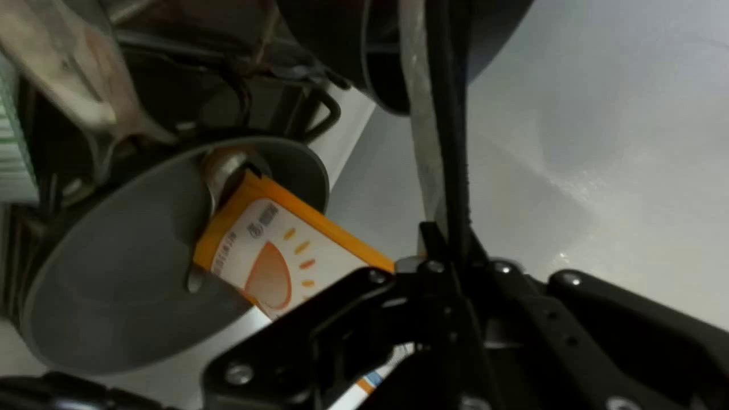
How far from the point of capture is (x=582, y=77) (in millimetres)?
351

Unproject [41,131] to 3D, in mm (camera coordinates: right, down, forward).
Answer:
(-162, -37, 208)

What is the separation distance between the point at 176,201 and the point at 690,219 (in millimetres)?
391

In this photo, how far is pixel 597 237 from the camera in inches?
14.64

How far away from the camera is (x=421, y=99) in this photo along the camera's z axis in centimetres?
13.7

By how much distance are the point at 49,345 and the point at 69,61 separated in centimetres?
19.0

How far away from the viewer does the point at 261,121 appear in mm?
350

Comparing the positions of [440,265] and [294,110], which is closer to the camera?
[440,265]

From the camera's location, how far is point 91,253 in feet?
0.862

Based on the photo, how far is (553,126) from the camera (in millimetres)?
371

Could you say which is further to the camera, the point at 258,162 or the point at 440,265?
the point at 258,162

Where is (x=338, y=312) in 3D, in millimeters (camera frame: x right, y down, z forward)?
(-7, 26, 103)

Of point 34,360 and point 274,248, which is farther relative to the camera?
point 34,360

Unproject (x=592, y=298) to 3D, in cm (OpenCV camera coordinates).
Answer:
(6.0, 2.4, 11.2)

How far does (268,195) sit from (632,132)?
295 millimetres

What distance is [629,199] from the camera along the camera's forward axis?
0.353m

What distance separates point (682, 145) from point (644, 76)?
6.2 cm

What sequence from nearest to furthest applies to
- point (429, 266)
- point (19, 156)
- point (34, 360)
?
1. point (429, 266)
2. point (19, 156)
3. point (34, 360)

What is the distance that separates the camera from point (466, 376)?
75 millimetres

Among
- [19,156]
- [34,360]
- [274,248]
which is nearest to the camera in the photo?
[19,156]

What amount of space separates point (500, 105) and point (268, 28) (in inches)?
9.03

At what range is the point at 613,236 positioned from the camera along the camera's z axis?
366 mm

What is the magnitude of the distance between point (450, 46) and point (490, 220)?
0.318m
